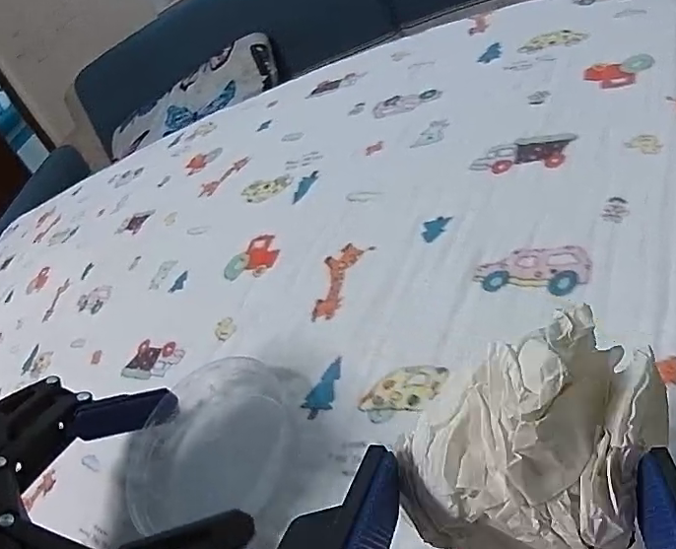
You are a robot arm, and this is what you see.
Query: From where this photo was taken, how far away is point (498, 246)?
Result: Approx. 10.6 in.
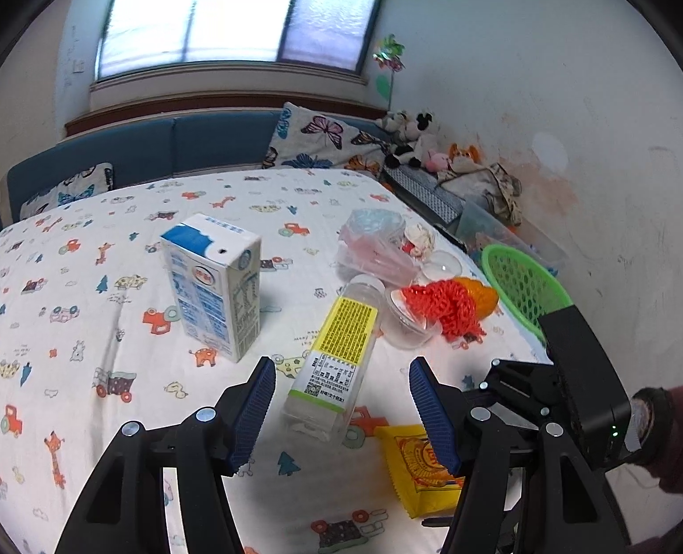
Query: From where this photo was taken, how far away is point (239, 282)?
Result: Approx. 6.8 in.
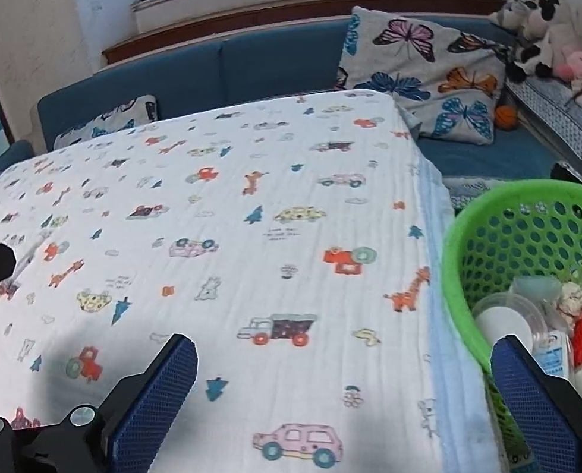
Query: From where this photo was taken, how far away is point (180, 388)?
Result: Approx. 3.9 in.
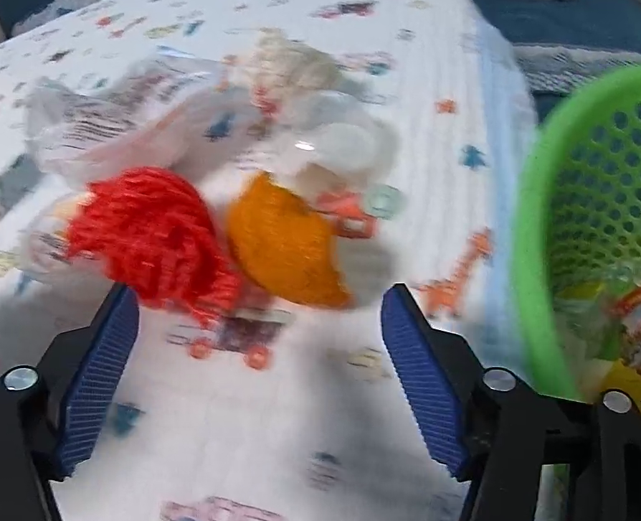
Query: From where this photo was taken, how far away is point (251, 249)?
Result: Approx. 7.0 in.
